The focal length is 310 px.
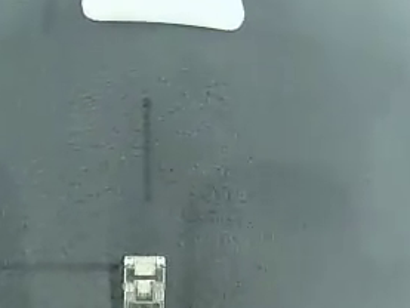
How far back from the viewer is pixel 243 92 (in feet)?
0.469

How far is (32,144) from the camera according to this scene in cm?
11.2

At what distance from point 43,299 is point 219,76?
121 mm

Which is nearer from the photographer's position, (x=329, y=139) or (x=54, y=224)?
(x=54, y=224)

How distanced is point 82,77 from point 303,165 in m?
0.105

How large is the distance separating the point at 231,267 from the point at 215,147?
49mm

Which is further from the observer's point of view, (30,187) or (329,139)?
(329,139)

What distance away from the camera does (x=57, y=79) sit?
0.408 ft

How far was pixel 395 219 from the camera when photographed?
0.476 feet

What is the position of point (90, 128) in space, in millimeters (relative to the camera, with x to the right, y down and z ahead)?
(-45, -12, 120)

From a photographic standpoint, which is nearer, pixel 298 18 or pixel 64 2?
pixel 64 2

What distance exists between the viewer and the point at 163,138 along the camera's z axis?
0.126 meters

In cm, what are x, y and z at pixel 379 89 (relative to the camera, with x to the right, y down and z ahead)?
(11.1, -4.7, 17.4)

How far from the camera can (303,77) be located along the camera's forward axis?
0.515 ft

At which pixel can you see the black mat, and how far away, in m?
[150,145], 0.123 m

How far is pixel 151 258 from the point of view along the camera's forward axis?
10.2 cm

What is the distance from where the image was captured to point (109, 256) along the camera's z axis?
0.105 metres

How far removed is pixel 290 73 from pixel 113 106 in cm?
9.0
